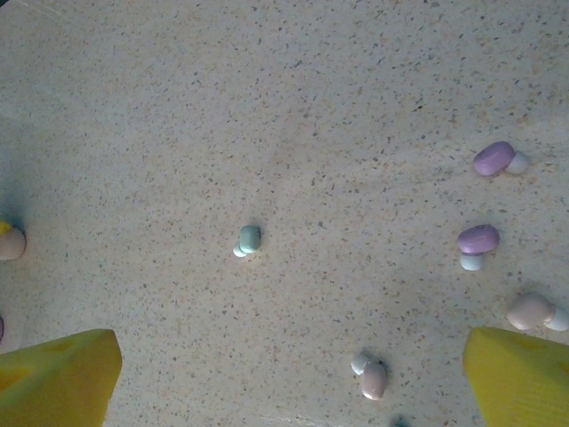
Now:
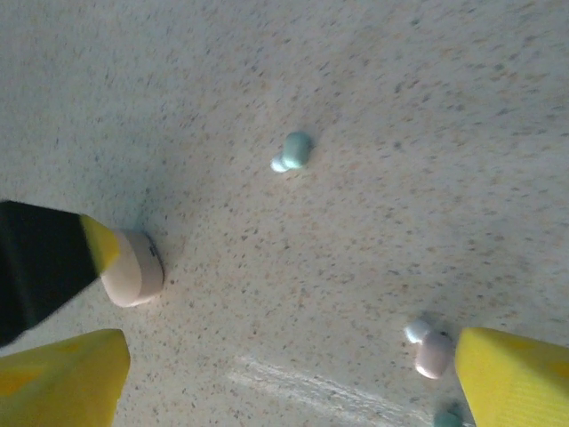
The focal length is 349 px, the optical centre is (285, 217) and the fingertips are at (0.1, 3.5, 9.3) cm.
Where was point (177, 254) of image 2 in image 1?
[175, 335]
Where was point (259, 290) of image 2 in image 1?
[242, 353]
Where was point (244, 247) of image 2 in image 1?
[225, 320]
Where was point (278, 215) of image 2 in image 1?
[247, 290]
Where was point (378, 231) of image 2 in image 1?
[319, 291]
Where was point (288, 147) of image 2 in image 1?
[243, 237]
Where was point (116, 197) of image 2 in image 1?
[120, 295]
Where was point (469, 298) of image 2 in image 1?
[392, 331]
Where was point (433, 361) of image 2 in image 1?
[373, 386]
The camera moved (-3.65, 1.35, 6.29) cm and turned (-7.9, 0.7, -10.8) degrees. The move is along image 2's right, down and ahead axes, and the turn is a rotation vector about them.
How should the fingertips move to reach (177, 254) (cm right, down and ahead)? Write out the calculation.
Match in image 1: (175, 335)
Lens distortion: small
Corrected for the turn = (175, 335) rotated by (7.9, -0.7, 10.8) degrees = (159, 262)
Parallax in x = 159 - 177 = -18 px
Pixels from centre = 159 - 285 = -126 px
Depth = (focal length * move right - pixels from centre * move ahead) / parallax = (349 * (-3.65) - (-126) * 6.29) / (-18) = (-1273.85 - (-792.54)) / (-18) = -481.31 / (-18) = 26.7 cm
Right of the camera = (x - centre x) * depth / focal length = (177 - 285) * 26.7 / 349 = -8.3 cm
Down from the camera = (y - centre y) * depth / focal length = (254 - 217) * 26.7 / 349 = 2.8 cm
From the fingertips = (right, down, depth) - fingertips = (-8.3, 2.8, 26.7) - (0.1, 3.5, 9.3) = (-8.4, -0.7, 17.4) cm
Would the fingertips close on that exact spot? no
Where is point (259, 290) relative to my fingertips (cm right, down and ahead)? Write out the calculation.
Match in image 1: (242, 353)
Lens distortion: small
Corrected for the turn = (242, 353) rotated by (7.9, -0.7, 10.8) degrees = (220, 290)
Parallax in x = 220 - 259 = -39 px
Pixels from centre = 220 - 285 = -65 px
Depth = (focal length * move right - pixels from centre * move ahead) / parallax = (349 * (-3.65) - (-65) * 6.29) / (-39) = (-1273.85 - (-408.85)) / (-39) = -865 / (-39) = 22.2 cm
Right of the camera = (x - centre x) * depth / focal length = (259 - 285) * 22.2 / 349 = -1.7 cm
Down from the camera = (y - centre y) * depth / focal length = (290 - 217) * 22.2 / 349 = 4.6 cm
From the fingertips = (right, down, depth) - fingertips = (-1.7, 4.6, 22.2) - (0.1, 3.5, 9.3) = (-1.8, 1.1, 12.9) cm
Would the fingertips close on that exact spot? no
